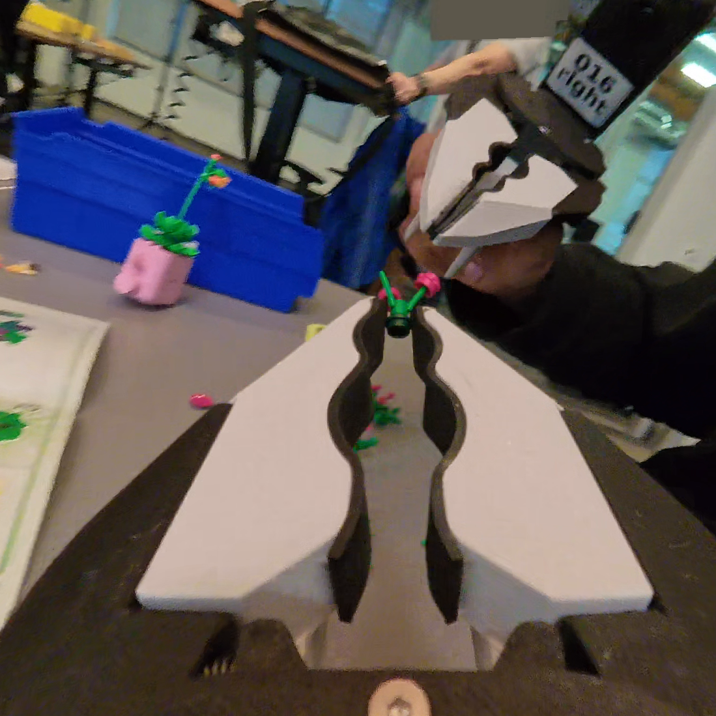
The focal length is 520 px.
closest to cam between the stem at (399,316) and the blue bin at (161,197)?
The stem
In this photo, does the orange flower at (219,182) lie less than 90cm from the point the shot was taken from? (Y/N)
Y
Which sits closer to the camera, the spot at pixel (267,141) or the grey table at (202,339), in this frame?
The grey table at (202,339)
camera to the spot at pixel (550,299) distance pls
Approximately 37.5cm
